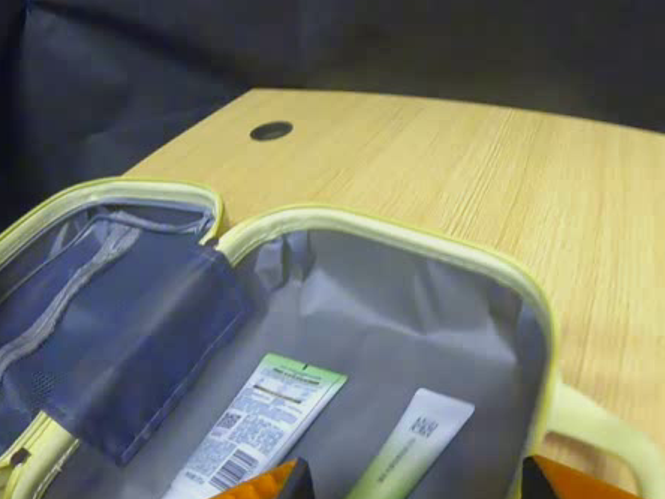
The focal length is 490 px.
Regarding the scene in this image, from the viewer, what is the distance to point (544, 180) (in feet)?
1.412

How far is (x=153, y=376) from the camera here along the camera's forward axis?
25.3 cm

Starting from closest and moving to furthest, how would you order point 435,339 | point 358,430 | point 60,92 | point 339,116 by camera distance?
point 358,430
point 435,339
point 339,116
point 60,92

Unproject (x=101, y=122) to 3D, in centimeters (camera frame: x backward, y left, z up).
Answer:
(-84.3, 46.4, 28.1)

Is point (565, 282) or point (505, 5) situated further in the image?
point (505, 5)

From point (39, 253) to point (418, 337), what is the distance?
0.344 meters

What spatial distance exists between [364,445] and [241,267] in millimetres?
149

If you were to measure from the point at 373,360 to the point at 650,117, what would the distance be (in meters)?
0.450

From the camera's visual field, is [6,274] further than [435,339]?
Yes

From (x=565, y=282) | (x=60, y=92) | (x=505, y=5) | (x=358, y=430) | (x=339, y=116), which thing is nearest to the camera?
(x=358, y=430)

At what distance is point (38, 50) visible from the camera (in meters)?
0.738

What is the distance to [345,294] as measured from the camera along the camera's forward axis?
1.095ft

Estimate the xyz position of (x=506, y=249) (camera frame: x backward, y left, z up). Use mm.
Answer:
(-365, -138, 1)

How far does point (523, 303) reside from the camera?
244 millimetres

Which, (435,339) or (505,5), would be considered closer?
(435,339)

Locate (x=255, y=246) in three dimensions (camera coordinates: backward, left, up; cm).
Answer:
(-31.8, 5.2, 0.2)

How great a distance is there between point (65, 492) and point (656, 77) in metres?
0.646

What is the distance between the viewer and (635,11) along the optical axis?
1.179 feet

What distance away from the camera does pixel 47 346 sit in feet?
1.041

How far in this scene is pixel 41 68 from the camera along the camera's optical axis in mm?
762

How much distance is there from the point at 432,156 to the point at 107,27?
666 millimetres

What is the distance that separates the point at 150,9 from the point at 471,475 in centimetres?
82.1

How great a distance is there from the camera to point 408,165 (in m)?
0.486
